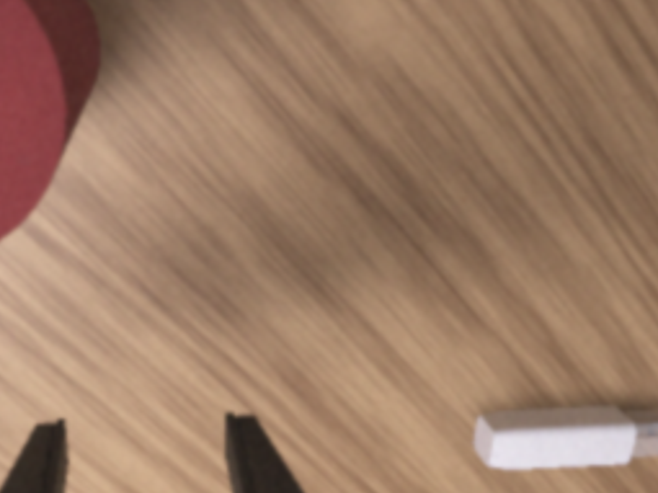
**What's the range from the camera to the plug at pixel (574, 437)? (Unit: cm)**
21.9

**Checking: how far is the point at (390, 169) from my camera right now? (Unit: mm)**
186

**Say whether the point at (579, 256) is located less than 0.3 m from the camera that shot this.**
Yes.

